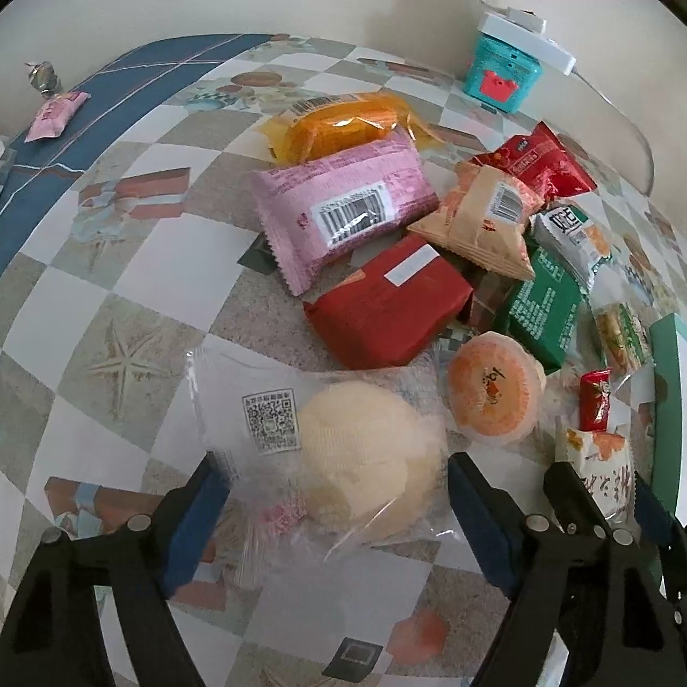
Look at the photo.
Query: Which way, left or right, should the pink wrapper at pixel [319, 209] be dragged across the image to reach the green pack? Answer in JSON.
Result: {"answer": "right"}
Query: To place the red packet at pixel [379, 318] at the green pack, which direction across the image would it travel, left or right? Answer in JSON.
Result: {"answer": "right"}
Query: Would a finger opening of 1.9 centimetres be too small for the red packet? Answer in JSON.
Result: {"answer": true}
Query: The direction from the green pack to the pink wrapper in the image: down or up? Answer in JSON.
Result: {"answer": "up"}
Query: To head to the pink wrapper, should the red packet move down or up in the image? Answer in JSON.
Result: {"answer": "up"}
